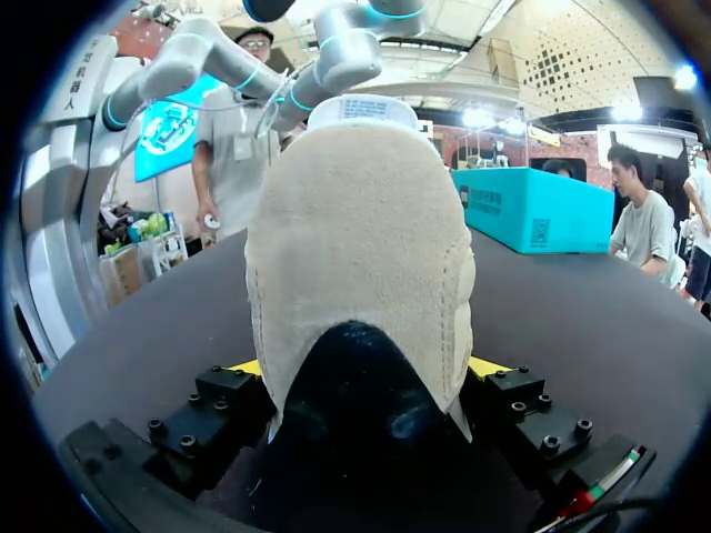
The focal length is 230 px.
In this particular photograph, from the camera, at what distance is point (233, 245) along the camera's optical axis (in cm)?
46.2

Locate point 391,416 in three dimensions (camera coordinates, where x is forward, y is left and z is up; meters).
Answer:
(0.052, -0.005, -0.037)

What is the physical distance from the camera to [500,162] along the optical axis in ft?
11.588

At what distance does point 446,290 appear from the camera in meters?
0.060

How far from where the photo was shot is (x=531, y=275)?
0.247 meters

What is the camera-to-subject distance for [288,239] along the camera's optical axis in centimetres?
5.7

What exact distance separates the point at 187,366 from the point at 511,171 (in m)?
0.485

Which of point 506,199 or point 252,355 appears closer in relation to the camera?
point 252,355

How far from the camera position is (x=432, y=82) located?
445.7 cm

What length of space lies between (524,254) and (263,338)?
0.384 meters

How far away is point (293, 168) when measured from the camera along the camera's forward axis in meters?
0.054

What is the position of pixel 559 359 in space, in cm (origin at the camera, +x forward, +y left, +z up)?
(11.7, -13.3, -6.1)

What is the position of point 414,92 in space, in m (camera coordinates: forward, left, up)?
(4.833, -1.180, 4.854)

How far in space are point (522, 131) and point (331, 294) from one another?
6648 millimetres

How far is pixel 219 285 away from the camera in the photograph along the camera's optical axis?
0.262 m

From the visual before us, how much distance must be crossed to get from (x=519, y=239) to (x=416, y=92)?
21.772 ft

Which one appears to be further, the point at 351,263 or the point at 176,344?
the point at 176,344

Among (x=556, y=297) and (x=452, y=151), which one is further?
(x=452, y=151)

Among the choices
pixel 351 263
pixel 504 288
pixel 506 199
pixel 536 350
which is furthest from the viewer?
pixel 506 199

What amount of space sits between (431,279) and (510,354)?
12.2 cm

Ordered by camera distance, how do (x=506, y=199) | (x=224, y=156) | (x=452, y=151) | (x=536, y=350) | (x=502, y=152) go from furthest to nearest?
1. (x=452, y=151)
2. (x=502, y=152)
3. (x=224, y=156)
4. (x=506, y=199)
5. (x=536, y=350)

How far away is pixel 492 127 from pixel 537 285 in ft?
20.962

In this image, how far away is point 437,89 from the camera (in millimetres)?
4576
